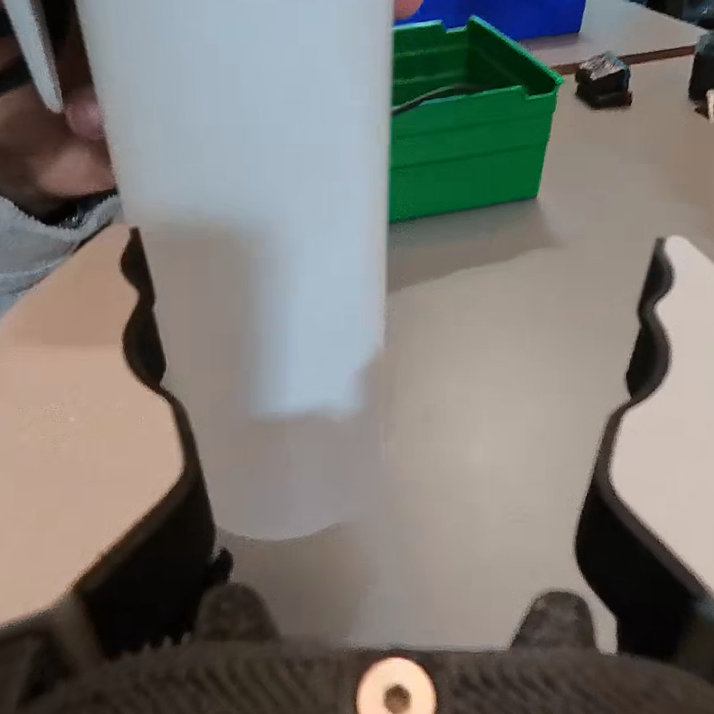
1. How far is it from the surface at (529, 190) over to the surface at (530, 330)?
A: 2.3 centimeters B: 4.4 centimeters C: 8.6 centimeters D: 16.7 centimeters
D
2. Of the surface at (640, 589) and the surface at (298, 173), which sits deeper in the scene?
A: the surface at (298, 173) B: the surface at (640, 589)
A
3. How far does the surface at (702, 185) sit from the surface at (84, 656)?
A: 79.7 centimeters B: 56.6 centimeters
B
4. Could you tell me how far apart the surface at (61, 542) and the surface at (640, 589) really are?
A: 3.5 centimeters B: 18.7 centimeters C: 6.1 centimeters D: 10.7 centimeters
C
5. Could you estimate how far the surface at (529, 190) is from the camera?
A: 50.9 centimeters B: 25.2 centimeters
A
6. camera to the surface at (702, 185) distance pls
A: 34.2 centimeters B: 50.4 centimeters
B
7. What's the z-distance of the surface at (530, 330) from the camera?
A: 68.0 centimeters B: 40.0 centimeters
B
8. Checking: how far is the surface at (84, 656) from my camera right now?
A: 2.1 centimeters B: 1.1 centimeters C: 7.0 centimeters D: 3.8 centimeters
C
